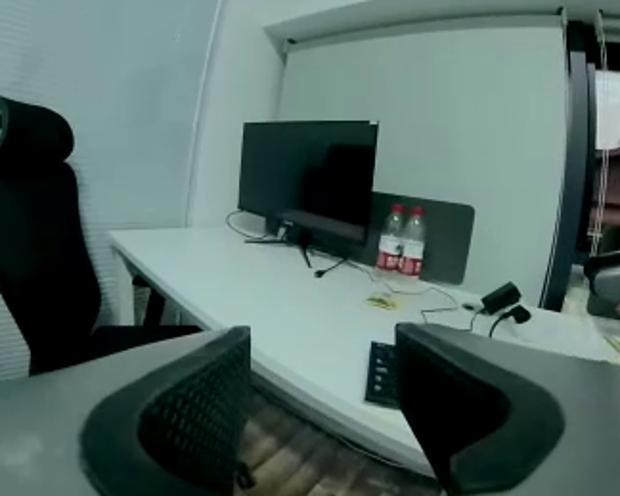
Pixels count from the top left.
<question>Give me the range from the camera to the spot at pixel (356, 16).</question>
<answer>37.2 in.</answer>
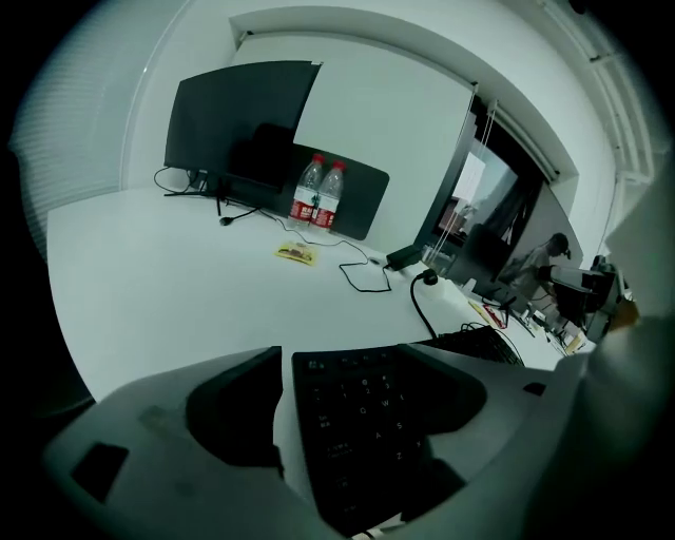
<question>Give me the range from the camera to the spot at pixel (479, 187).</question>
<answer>32.5 in.</answer>
